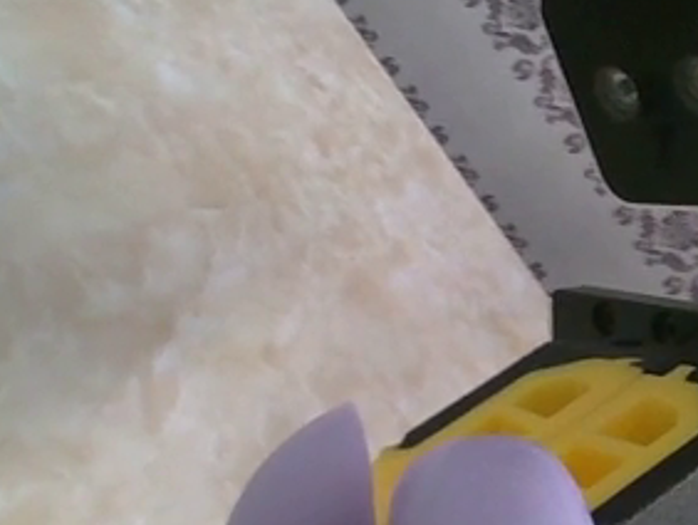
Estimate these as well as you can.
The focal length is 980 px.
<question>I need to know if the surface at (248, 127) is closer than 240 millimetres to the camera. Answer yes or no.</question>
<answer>No</answer>
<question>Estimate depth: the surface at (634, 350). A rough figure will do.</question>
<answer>16 centimetres</answer>
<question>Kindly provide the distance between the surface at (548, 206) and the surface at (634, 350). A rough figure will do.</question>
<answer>53 centimetres</answer>
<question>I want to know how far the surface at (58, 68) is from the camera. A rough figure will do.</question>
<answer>40 centimetres</answer>
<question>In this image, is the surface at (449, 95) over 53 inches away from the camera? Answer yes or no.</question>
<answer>No</answer>
